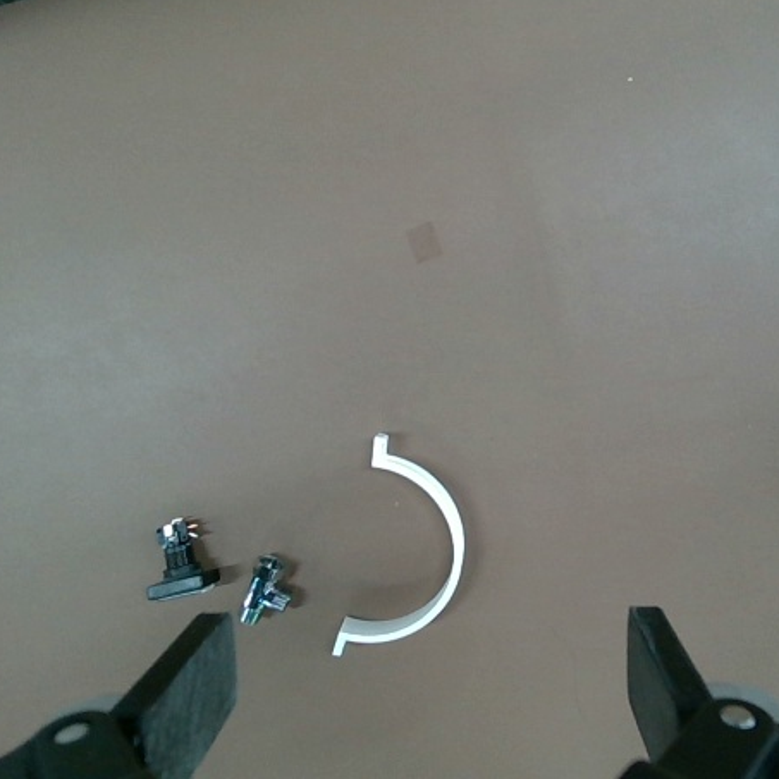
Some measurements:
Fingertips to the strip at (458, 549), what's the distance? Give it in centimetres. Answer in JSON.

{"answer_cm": 41.2}

